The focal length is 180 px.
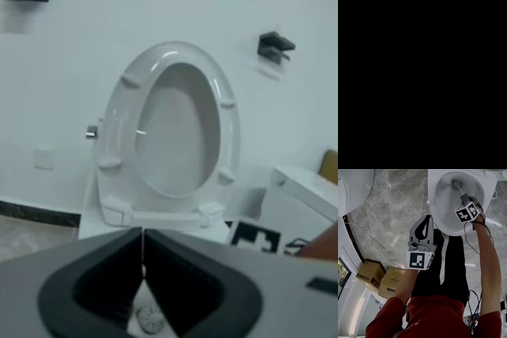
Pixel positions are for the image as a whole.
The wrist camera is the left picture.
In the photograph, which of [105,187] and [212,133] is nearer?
[105,187]

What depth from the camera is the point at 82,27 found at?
512mm

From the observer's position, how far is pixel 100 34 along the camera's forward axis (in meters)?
0.54

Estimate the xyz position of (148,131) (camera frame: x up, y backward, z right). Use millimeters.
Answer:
(91, -433, -49)

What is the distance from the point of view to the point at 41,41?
48.8cm

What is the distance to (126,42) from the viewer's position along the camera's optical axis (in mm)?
585

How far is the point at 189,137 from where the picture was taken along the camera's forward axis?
0.47 metres

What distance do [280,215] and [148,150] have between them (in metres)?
0.73

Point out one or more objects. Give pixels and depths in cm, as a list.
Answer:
- raised seat (174, 125): 45.7 cm

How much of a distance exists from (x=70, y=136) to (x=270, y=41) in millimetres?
997

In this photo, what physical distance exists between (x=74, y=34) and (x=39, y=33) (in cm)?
14.4

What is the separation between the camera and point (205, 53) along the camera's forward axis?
16.30 inches

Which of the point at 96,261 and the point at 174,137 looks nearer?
the point at 96,261

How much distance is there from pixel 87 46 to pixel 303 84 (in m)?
1.14

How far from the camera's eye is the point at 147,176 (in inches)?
17.46

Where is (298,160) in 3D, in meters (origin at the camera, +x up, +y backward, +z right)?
(0.036, -1.094, 0.843)

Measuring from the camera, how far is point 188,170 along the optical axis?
1.570 feet
